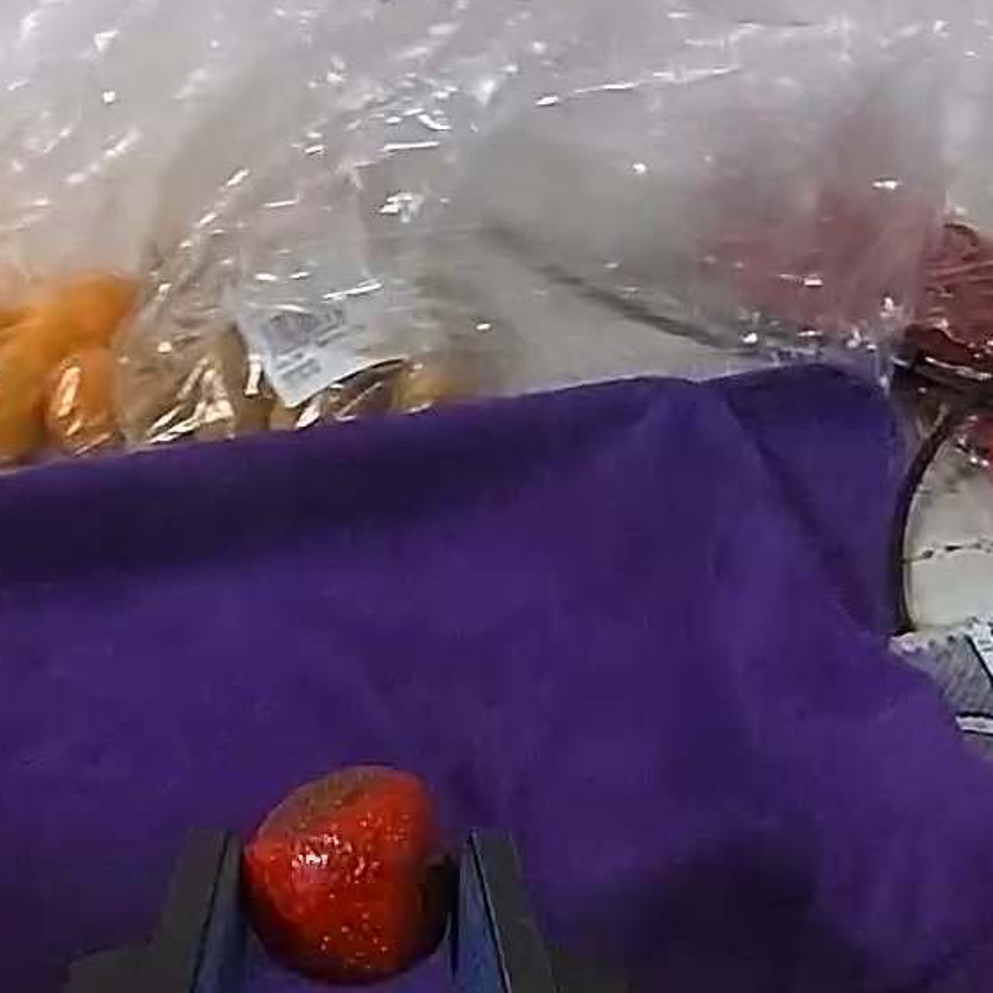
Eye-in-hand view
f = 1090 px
Grasp planning: width of the strawberry? Answer: Best guess: 0.021 m.
Quick one: depth of the strawberry? Answer: Depth: 0.107 m.
